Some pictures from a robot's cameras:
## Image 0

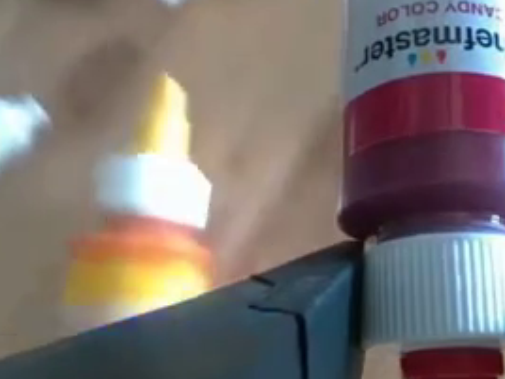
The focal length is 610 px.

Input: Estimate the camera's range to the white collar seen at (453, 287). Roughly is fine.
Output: around 3 inches
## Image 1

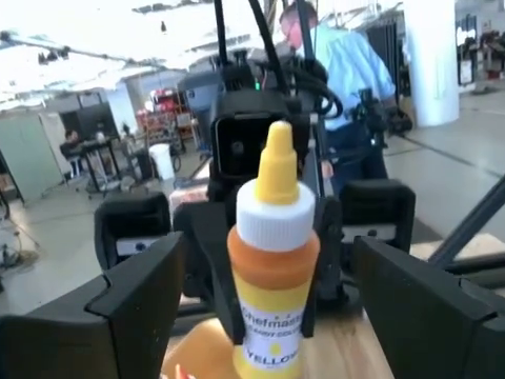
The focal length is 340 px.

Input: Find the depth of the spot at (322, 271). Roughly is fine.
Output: around 8 inches
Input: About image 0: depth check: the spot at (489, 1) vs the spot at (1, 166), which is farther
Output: the spot at (1, 166)
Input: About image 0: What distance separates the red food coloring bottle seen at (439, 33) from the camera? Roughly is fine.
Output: around 4 inches
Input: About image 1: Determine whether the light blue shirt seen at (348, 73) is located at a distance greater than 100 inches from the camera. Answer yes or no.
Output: no
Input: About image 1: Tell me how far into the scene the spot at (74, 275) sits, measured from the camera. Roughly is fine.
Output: around 120 inches
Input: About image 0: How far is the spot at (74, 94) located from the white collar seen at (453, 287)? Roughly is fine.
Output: around 6 inches
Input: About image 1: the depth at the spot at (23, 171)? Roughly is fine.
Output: around 201 inches
